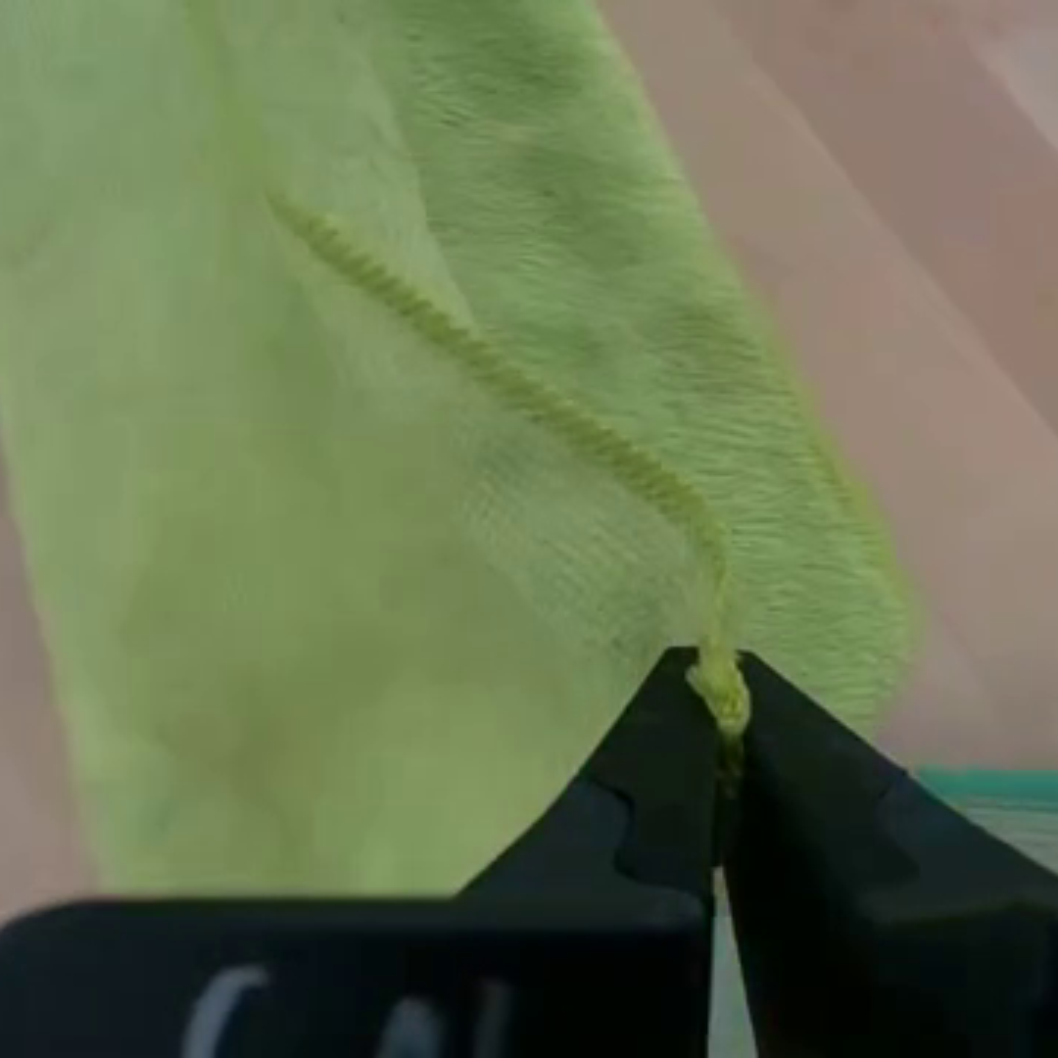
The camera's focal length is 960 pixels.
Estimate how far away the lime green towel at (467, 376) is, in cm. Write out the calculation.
True span ≈ 14.9 cm
Opposite edges: (13, 483), (751, 310)
Span in the image = √((751 - 13)² + (483 - 310)²) = 758 px
Depth = focal length · true span / span in the image = 960 · 14.9 / 758 = 18.9 cm
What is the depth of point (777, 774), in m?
0.077
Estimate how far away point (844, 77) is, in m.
0.226
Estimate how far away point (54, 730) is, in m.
0.172
